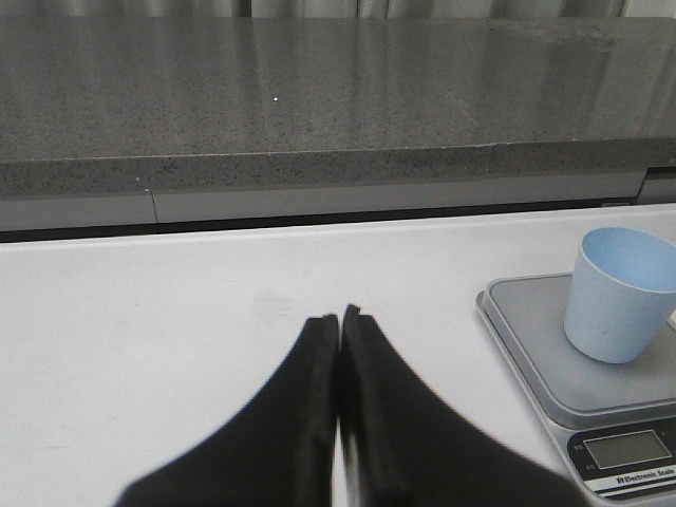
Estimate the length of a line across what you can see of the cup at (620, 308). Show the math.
True span ≈ 10.0 cm
Edge pixels: (609, 362), (636, 230)
Span in pixels = √((636 − 609)² + (362 − 230)²) = 135 px
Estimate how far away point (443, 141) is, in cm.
57.7
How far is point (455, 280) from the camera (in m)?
0.530
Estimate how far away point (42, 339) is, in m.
0.450
